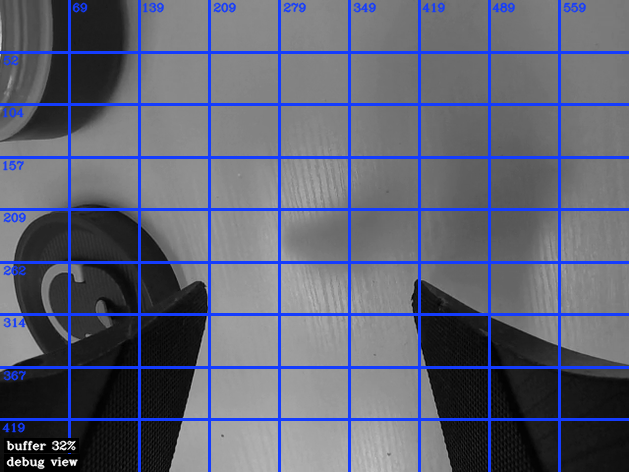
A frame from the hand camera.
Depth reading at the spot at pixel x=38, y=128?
7.0 inches
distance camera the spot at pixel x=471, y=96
5.4 inches
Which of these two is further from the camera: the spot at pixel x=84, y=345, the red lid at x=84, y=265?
the red lid at x=84, y=265
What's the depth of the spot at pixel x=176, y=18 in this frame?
6.8 inches
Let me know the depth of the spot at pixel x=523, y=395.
2.8 inches
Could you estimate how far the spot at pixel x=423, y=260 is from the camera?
6.3 inches
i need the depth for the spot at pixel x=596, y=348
5.6 inches
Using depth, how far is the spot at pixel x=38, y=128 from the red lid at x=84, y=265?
3.0 inches
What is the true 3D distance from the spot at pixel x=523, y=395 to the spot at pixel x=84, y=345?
3.7 inches
